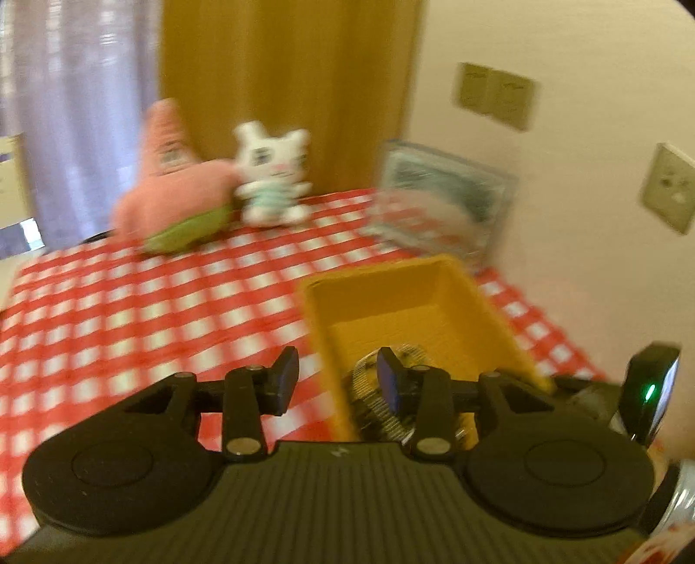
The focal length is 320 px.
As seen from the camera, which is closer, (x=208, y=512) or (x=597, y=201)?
(x=208, y=512)

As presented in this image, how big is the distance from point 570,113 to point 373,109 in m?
0.401

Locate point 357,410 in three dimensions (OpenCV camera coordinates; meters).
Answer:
(0.018, 0.130, 0.289)

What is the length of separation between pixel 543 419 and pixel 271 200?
20.23 inches

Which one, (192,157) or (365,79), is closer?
(192,157)

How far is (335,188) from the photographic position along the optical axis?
2.287 ft

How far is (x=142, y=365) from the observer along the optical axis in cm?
31.9

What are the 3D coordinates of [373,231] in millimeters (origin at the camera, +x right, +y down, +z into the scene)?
(59, -74, 550)

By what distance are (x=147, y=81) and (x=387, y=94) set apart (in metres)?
1.009

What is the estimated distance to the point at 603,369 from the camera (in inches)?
14.02

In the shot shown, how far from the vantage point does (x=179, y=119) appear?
17.20 inches

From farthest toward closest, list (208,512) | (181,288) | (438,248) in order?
(438,248) → (181,288) → (208,512)

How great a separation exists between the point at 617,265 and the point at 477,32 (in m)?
0.451

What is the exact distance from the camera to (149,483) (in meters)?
0.043

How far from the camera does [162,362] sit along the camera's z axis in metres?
0.328

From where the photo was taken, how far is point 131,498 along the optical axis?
37mm

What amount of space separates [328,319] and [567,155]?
1.378ft

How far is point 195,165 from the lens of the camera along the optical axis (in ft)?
1.490

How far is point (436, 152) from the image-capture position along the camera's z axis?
47.7cm

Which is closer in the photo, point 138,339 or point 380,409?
point 380,409

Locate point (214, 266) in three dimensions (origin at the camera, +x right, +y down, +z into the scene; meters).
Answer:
(-0.192, -0.013, 0.474)

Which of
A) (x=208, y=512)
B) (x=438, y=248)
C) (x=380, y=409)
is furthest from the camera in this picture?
(x=438, y=248)

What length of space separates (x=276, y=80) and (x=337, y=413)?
20.85 inches
